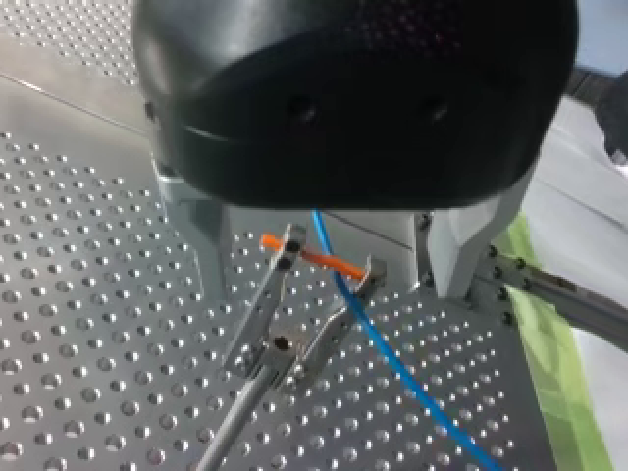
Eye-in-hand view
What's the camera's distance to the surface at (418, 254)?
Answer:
504 mm
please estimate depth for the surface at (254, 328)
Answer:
192 mm
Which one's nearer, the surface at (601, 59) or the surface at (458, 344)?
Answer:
the surface at (458, 344)
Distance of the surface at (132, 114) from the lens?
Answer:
488 mm
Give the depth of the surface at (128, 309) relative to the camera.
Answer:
340 mm
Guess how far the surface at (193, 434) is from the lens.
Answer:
296 mm
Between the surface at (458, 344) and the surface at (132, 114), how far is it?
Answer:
315 mm
